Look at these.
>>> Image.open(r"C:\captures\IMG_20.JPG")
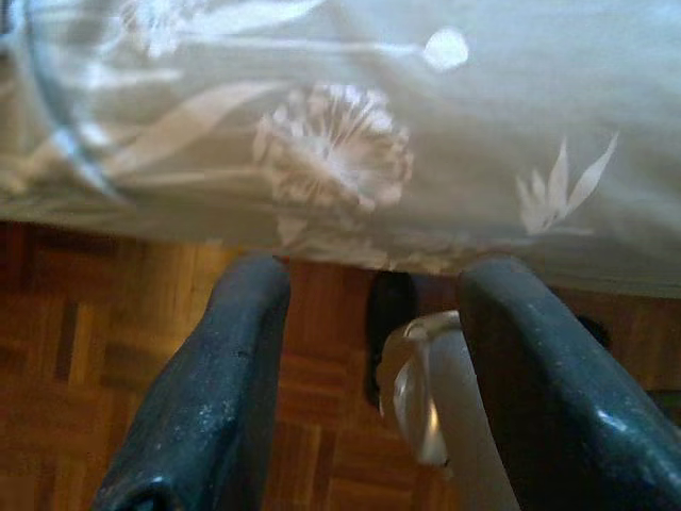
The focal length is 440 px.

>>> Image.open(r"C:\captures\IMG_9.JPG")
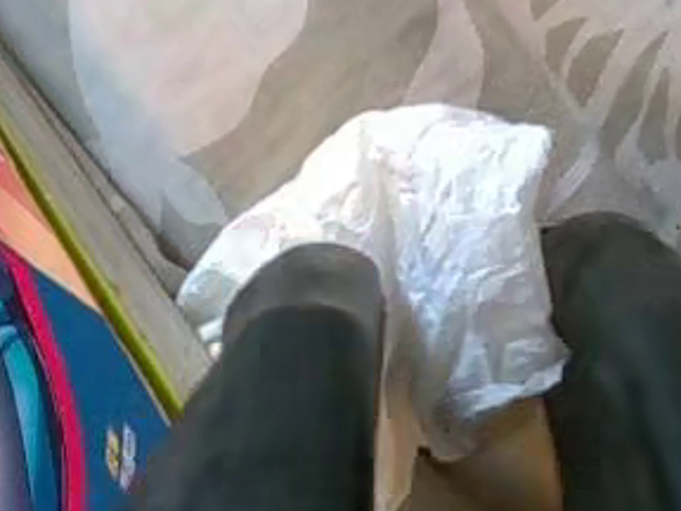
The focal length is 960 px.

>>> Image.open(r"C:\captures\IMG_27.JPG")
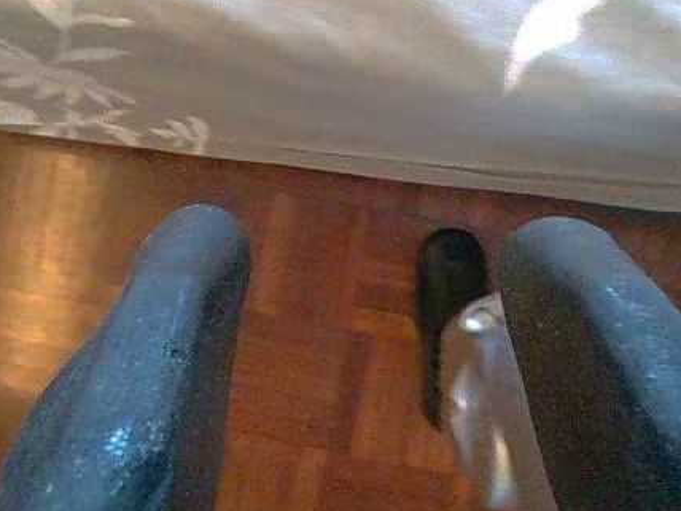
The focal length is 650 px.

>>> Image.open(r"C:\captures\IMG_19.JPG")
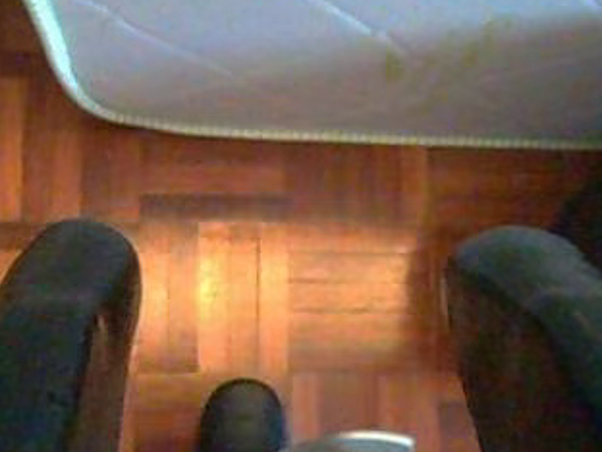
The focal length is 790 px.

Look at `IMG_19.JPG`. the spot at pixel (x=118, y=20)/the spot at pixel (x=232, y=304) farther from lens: The spot at pixel (x=232, y=304)
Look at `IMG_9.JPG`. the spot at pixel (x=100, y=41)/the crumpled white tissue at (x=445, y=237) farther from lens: The spot at pixel (x=100, y=41)
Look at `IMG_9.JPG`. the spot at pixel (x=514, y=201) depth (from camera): 3.5 inches
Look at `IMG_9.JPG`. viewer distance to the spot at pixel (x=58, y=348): 4.9 inches
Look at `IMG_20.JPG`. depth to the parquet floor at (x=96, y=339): 27.1 inches
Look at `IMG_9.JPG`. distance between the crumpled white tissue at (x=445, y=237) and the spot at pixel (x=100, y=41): 2.4 inches
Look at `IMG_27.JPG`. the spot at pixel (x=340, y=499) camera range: 27.6 inches
